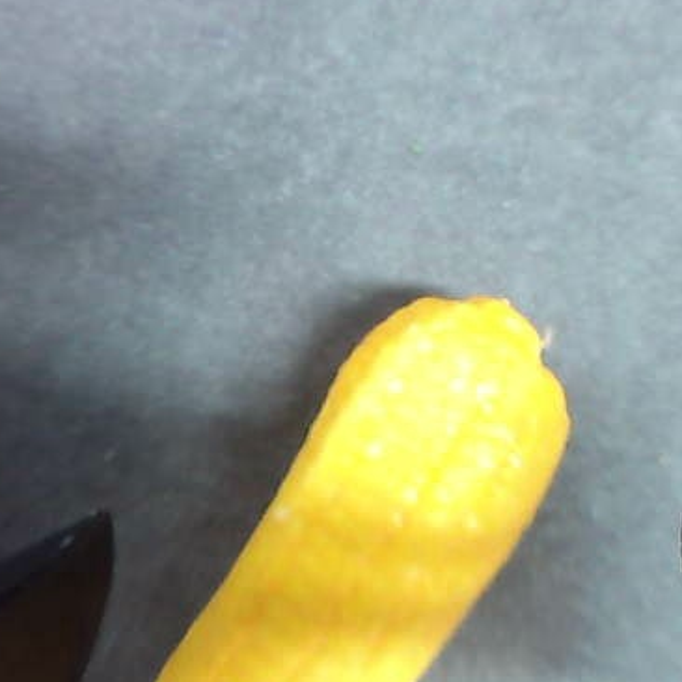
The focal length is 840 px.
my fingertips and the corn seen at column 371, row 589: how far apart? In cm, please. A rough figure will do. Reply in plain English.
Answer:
Estimated at 1 centimetre.
